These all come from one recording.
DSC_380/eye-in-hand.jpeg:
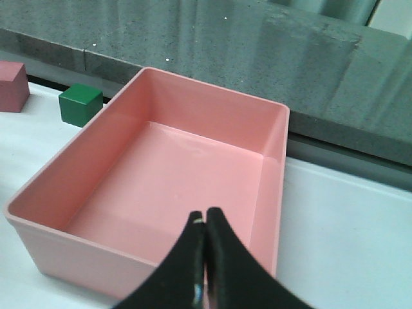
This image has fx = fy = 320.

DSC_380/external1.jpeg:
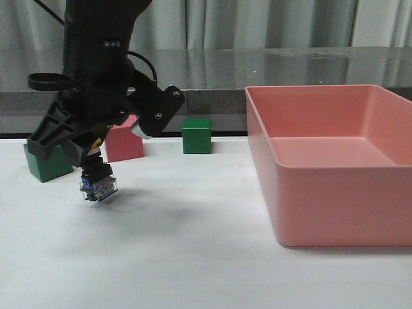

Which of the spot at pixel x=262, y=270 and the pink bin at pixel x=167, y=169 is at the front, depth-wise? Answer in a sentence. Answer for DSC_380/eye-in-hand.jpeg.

The spot at pixel x=262, y=270 sits closer.

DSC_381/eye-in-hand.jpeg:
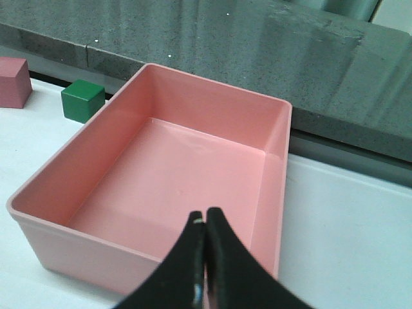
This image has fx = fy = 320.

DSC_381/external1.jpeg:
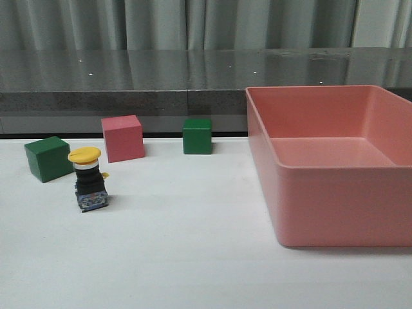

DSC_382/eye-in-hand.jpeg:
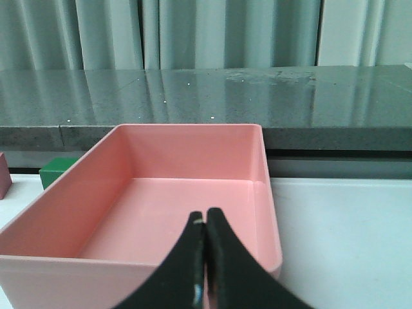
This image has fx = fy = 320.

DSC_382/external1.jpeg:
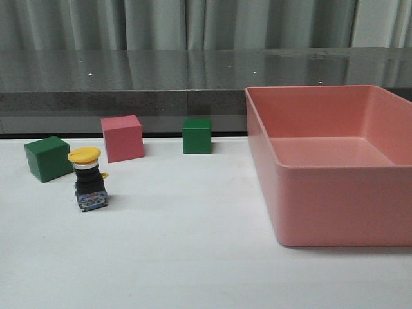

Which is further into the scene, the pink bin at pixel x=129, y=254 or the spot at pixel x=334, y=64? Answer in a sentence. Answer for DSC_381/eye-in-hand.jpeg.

The spot at pixel x=334, y=64 is the farther one.

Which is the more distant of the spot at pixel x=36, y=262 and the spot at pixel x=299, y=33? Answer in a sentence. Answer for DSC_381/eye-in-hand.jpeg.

That's the spot at pixel x=299, y=33.

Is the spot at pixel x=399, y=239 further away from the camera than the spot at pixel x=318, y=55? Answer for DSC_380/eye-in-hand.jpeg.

no

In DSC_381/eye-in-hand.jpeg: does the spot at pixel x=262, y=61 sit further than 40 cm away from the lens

yes

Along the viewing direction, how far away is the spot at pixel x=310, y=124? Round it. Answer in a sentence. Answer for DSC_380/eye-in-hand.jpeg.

Its depth is about 51 cm.

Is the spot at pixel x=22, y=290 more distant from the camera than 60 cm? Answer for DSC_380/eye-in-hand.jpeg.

no

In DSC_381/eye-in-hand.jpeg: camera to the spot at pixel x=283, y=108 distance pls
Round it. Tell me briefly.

49 cm.

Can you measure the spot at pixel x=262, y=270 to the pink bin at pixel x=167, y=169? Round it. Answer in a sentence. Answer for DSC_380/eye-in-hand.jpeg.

My estimate is 41 cm.

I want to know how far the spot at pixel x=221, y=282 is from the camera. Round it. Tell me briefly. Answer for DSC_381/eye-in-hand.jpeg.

7 cm or so.

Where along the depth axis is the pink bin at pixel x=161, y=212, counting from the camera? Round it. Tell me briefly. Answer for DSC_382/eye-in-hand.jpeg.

About 46 cm from the camera.

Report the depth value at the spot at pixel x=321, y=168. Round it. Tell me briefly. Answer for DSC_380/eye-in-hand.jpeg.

About 55 cm from the camera.

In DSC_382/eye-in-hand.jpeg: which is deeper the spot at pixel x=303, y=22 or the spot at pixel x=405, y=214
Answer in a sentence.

The spot at pixel x=303, y=22 lies farther out.

